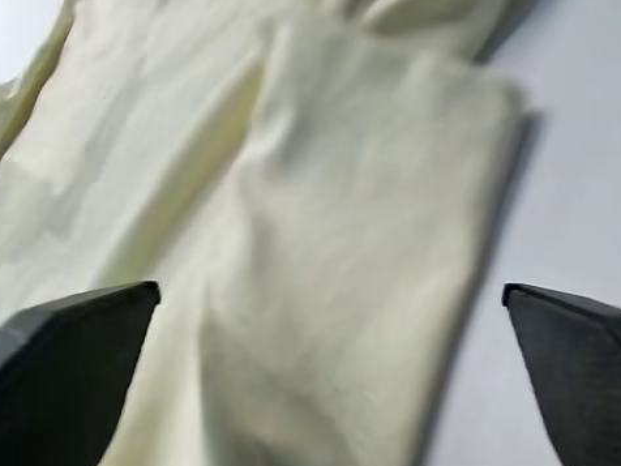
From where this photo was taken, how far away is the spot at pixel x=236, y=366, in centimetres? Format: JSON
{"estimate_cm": 11.7}
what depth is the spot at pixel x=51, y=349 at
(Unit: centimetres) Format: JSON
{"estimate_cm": 6.5}
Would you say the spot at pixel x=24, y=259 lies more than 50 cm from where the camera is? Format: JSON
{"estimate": false}
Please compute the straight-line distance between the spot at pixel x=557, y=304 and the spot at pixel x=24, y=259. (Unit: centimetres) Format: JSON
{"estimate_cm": 26.6}
